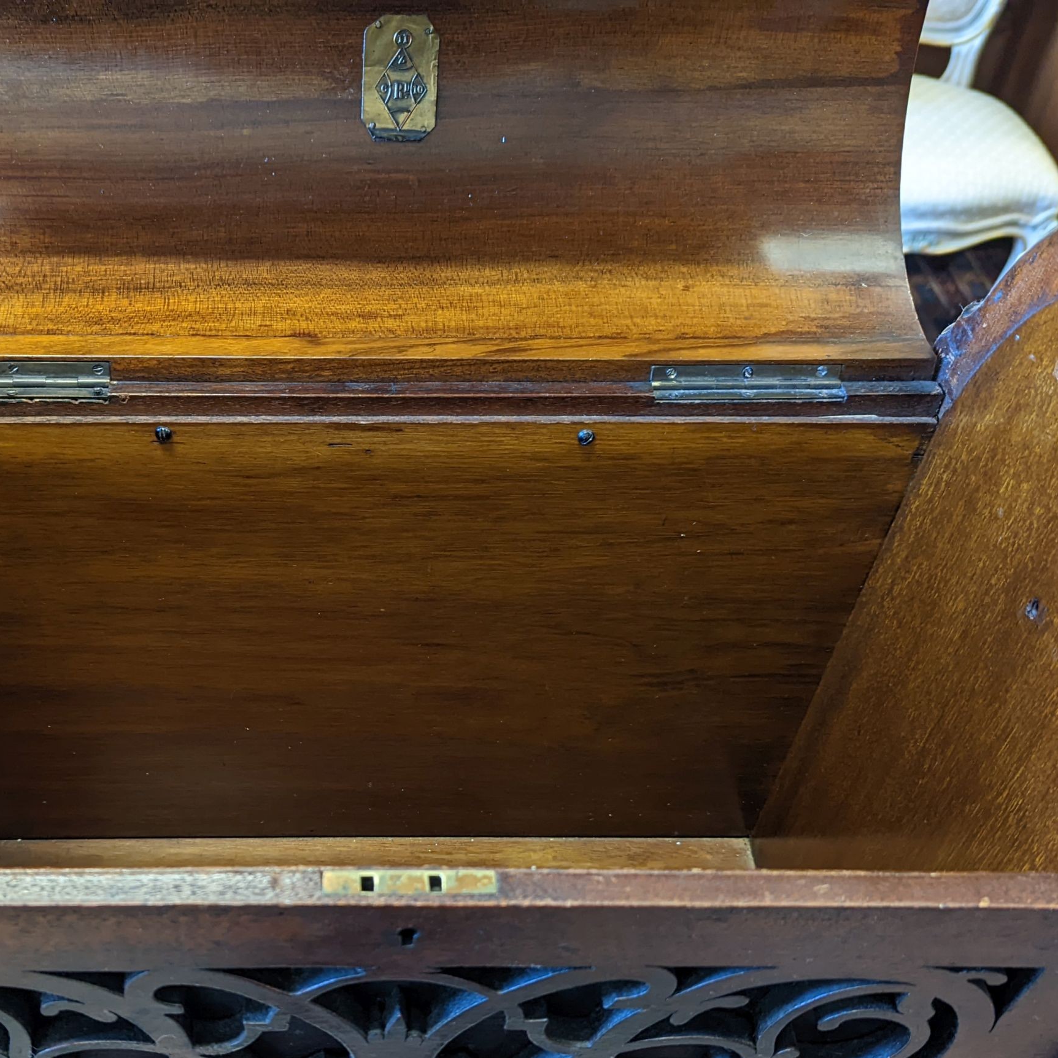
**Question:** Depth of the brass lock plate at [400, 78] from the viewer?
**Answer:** 59.2 cm

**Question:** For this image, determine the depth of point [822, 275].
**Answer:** 62.1 cm

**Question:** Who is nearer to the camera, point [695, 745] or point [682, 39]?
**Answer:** Point [682, 39]

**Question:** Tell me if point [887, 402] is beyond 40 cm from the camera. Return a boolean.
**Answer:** True

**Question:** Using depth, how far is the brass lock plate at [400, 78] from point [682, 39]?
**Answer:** 10.9 cm

